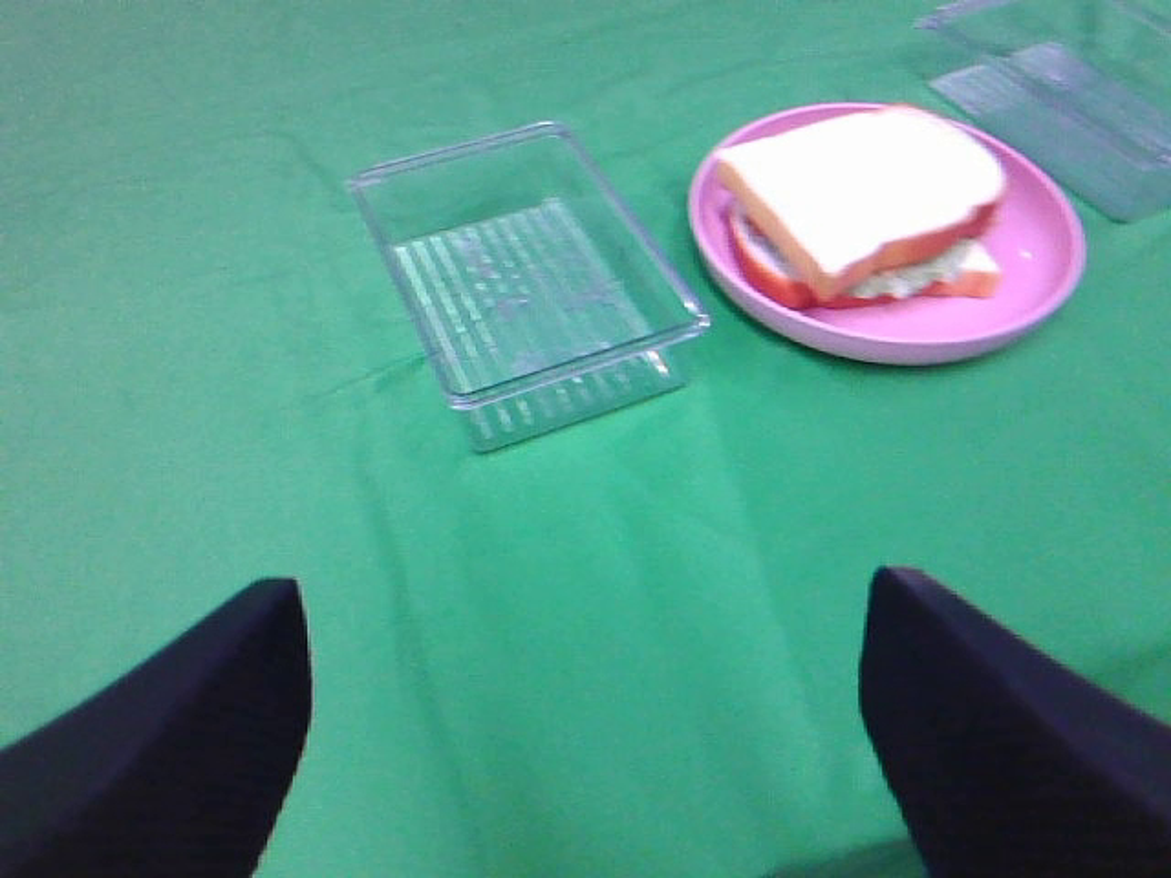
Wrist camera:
> Is a gripper opening of 0.097 m wide enough to fit around the white bread slice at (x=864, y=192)?
No.
> Right or left? Which way must the plate at (x=1034, y=238) be moved for it to appear horizontally centred in the photo?
Left.
> camera frame: the location of the white bread slice at (x=864, y=192) relative to the plate at (x=1034, y=238), as left/right, up/down, forward/back distances?
Left 0.105 m, up 0.020 m, back 0.027 m.
